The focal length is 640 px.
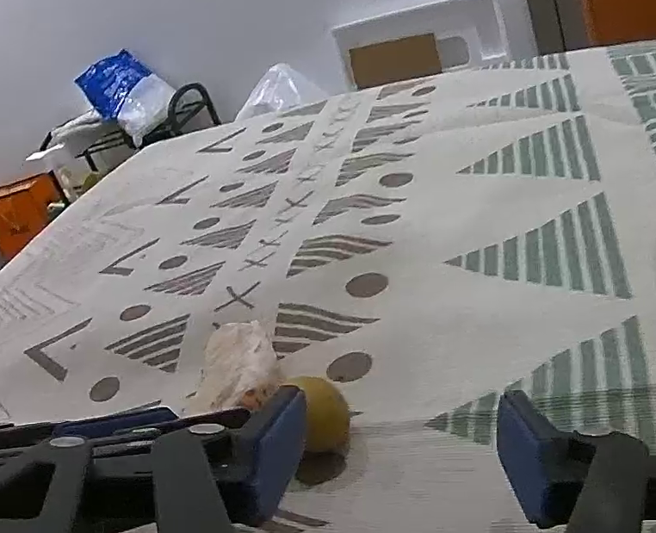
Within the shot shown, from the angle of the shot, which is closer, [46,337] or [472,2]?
[46,337]

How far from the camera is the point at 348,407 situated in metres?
0.210

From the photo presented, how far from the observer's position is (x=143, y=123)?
1811mm

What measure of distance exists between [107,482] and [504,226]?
9.04 inches

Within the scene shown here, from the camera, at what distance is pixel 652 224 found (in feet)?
0.793

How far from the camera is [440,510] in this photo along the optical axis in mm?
176

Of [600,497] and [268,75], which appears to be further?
[268,75]

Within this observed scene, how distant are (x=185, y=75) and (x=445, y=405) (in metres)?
1.882

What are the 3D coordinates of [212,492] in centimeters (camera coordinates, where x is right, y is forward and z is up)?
(-1.5, 7.9, -2.9)

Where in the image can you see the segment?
(239,358)

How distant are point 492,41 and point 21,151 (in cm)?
181.2

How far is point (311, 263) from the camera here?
29.9 cm

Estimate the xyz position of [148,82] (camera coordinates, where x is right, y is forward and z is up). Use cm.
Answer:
(-56.4, 188.0, 56.1)

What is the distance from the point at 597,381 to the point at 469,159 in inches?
7.05

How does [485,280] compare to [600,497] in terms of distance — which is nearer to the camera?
[600,497]

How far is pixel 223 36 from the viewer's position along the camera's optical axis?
1798 mm

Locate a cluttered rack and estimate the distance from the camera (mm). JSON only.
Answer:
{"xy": [122, 127], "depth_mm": 1821}

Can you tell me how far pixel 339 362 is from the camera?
0.808 feet

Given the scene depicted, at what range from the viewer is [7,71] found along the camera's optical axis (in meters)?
2.117
